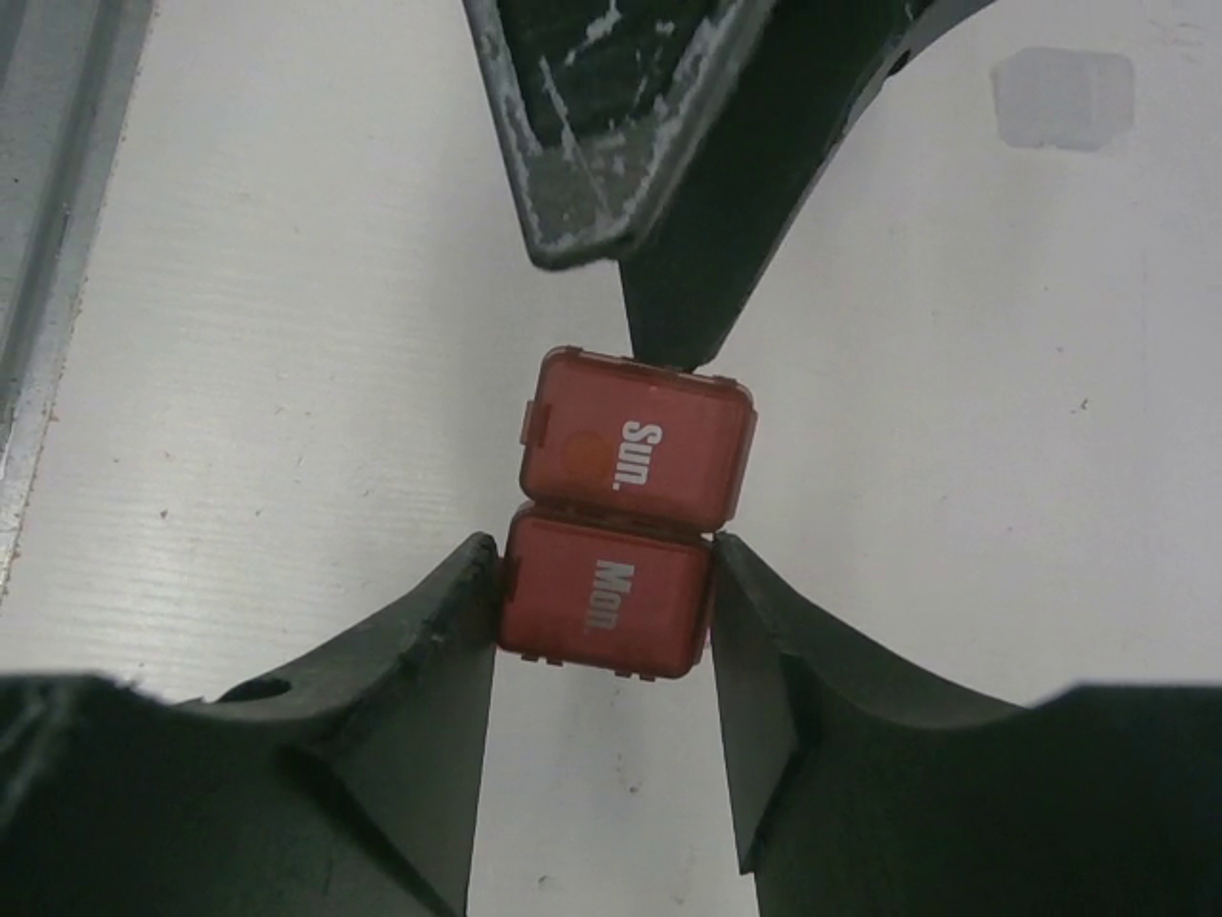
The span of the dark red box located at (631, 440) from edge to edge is 0.028 meters.
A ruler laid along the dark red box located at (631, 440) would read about 0.042 meters.
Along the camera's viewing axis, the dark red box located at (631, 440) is 0.135 meters out.
